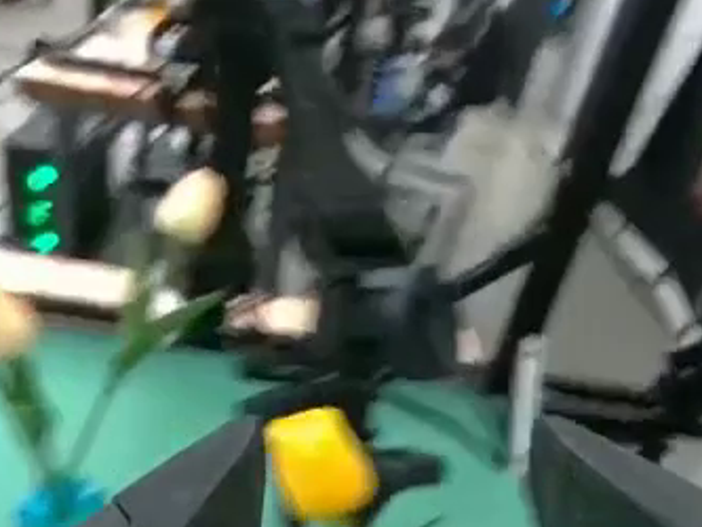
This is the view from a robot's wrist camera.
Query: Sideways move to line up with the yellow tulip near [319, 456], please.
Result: left by 0.020 m
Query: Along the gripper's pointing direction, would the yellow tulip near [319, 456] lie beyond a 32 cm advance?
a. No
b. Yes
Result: a
